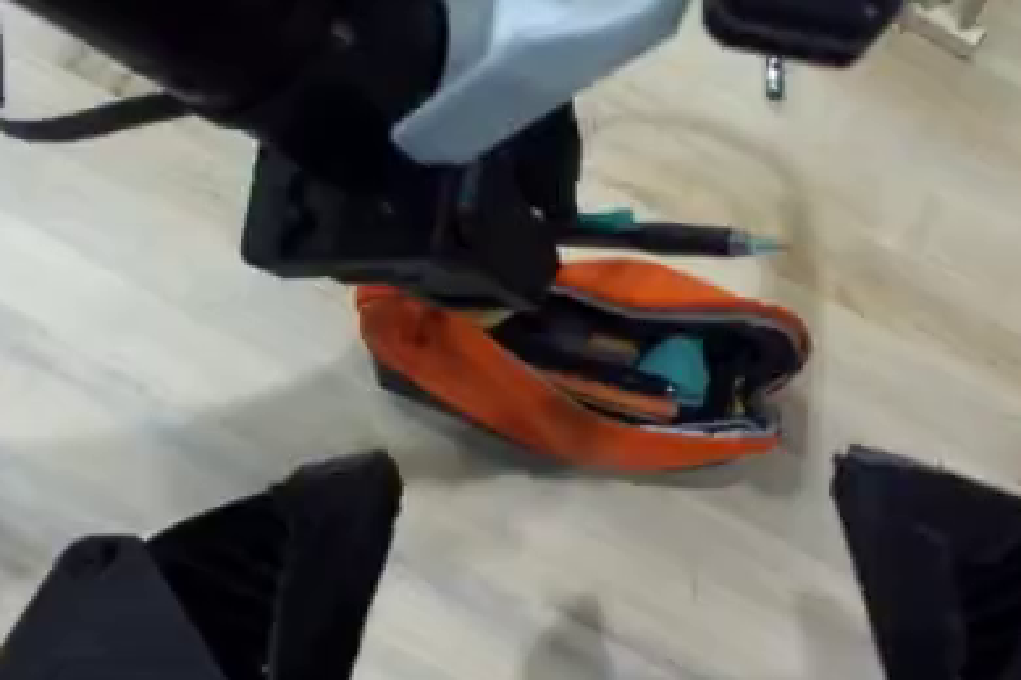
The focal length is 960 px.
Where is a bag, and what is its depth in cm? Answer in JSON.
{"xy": [625, 379], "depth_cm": 50.4}
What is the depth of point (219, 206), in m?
0.55
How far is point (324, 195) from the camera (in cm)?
25.0
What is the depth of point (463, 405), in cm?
49.4
